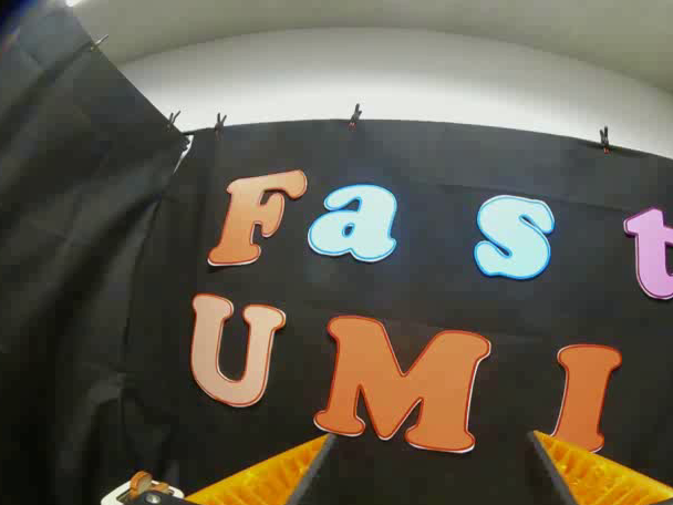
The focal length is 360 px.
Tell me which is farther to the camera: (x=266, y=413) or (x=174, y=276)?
(x=174, y=276)

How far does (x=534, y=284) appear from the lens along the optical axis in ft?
2.18

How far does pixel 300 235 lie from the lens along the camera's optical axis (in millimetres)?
871

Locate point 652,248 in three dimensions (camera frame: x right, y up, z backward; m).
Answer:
(0.700, 0.032, -0.592)

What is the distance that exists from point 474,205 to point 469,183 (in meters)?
0.07

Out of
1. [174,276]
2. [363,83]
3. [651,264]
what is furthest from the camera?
[363,83]

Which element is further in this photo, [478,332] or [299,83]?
[299,83]

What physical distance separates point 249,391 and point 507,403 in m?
0.58

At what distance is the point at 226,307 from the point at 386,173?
543mm

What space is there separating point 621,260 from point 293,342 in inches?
30.15

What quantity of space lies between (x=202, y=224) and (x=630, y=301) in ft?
3.63

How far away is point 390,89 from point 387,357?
1421 mm

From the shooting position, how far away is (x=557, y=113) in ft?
4.53

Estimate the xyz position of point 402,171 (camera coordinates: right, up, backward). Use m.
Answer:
(0.152, 0.230, -0.860)

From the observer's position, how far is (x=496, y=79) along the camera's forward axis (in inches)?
58.75

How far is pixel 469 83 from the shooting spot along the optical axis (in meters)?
1.50

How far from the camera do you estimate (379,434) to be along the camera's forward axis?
654mm

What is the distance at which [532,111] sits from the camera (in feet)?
4.60

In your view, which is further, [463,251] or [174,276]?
[174,276]

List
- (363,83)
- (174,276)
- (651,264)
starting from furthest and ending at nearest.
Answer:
(363,83) > (174,276) > (651,264)

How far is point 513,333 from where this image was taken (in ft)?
2.10

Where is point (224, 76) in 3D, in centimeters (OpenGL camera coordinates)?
(-72.4, 114.9, -180.6)

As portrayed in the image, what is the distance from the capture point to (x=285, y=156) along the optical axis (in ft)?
3.25
